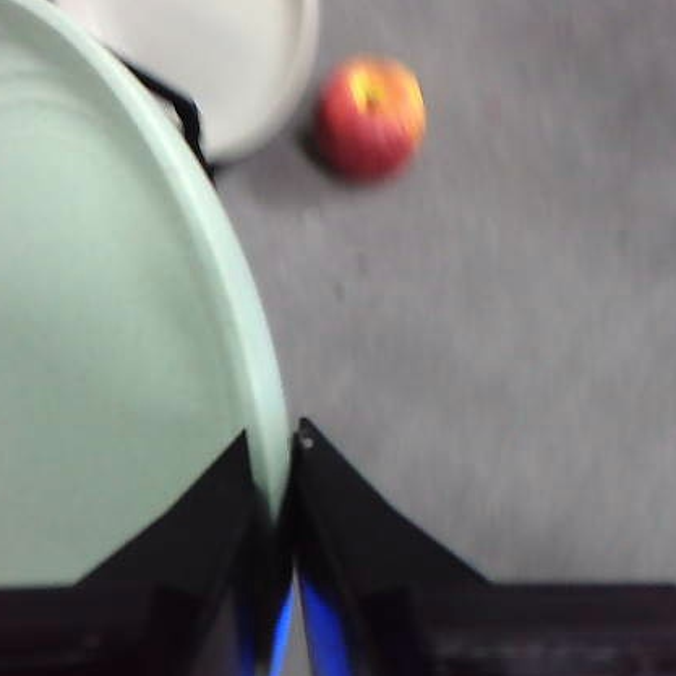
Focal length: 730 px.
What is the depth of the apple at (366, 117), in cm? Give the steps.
True size ≈ 7.0 cm
Edges: (318, 112), (425, 125)
Size in the image = √((425 - 318)² + (125 - 112)²) = 108 px
Depth = focal length × true size / size in the image = 730 × 7.0 / 108 = 47.3 cm
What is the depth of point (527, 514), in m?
0.405
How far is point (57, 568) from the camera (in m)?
0.177
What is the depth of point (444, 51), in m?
0.553
